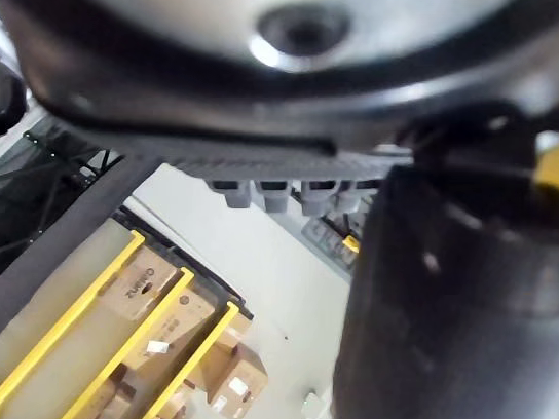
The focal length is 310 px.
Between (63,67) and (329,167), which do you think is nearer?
(63,67)

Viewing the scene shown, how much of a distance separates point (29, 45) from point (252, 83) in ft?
0.106

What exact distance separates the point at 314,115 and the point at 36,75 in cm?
4.2

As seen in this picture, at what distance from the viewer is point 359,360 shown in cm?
5.9

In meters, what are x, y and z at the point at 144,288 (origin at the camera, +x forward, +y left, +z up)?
(1.798, 0.774, -0.460)

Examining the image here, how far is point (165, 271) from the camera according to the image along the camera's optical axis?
5.960ft

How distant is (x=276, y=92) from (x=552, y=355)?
0.056m

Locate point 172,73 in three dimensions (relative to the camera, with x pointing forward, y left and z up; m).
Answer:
(0.048, 0.016, 0.020)

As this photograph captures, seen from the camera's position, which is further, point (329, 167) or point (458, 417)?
point (329, 167)

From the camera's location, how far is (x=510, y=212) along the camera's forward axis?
0.042 metres

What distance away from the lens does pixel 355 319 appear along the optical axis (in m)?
0.061

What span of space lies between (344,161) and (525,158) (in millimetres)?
31

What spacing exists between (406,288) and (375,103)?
0.031 metres

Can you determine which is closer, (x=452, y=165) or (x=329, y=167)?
(x=452, y=165)

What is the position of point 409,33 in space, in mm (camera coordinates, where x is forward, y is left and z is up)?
(44, -18, 25)

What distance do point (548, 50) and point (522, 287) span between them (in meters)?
0.033

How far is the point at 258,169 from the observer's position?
80 millimetres

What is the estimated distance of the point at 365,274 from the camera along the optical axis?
5.9cm

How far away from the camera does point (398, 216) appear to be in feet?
0.173

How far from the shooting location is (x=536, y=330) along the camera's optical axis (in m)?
0.040

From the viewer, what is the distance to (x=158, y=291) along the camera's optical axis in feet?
5.907
